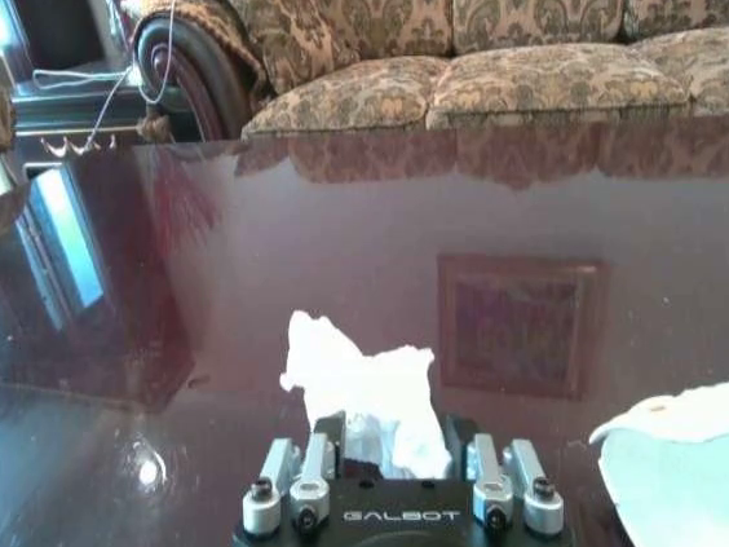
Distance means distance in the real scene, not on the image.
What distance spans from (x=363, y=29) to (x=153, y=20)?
70.7cm

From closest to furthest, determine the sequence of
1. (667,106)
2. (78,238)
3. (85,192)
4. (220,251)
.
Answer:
1. (220,251)
2. (78,238)
3. (85,192)
4. (667,106)

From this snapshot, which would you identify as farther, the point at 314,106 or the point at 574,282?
the point at 314,106

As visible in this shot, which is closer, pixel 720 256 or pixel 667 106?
pixel 720 256

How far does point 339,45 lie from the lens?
147.5cm

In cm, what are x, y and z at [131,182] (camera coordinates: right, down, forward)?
(-37.7, -11.0, 68.1)

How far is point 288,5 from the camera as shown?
1.326 metres

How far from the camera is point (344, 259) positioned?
16.44 inches

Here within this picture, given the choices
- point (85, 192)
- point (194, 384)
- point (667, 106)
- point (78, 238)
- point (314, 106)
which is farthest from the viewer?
point (314, 106)

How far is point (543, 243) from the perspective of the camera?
1.289 ft

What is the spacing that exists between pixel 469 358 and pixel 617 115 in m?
0.817

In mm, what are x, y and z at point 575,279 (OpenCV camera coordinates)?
(173, 4, 341)

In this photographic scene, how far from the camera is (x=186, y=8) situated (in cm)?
119.2

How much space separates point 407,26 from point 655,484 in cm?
152.9

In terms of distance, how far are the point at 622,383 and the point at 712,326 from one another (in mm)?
86

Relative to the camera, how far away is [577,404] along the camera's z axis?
0.250 meters

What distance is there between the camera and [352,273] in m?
0.396

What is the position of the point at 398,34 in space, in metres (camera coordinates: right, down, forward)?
(0.125, -0.646, 1.533)

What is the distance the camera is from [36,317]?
0.401 meters

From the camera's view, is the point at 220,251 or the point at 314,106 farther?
the point at 314,106

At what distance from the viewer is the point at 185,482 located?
0.241 metres

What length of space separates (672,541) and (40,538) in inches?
12.24

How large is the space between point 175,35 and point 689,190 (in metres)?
1.219
